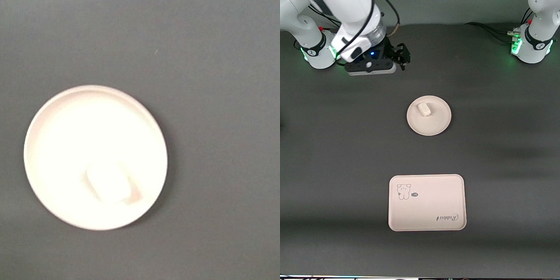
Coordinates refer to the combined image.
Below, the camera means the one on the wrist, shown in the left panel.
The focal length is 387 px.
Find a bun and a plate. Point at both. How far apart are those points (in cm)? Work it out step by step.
Bun: pixel (110, 183), depth ≈ 51.8 cm
Plate: pixel (63, 141), depth ≈ 53.8 cm
Difference in the image plane ≈ 9.0 cm
Depth difference = 53.8 − 51.8 = 2.0 cm
Straight-line distance = √(difference in the image plane² + depth difference²) = √(9.0² + 2.0²) = 9.2 cm
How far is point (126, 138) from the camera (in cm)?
53.0
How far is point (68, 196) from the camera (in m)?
0.556
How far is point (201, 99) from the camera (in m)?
0.511
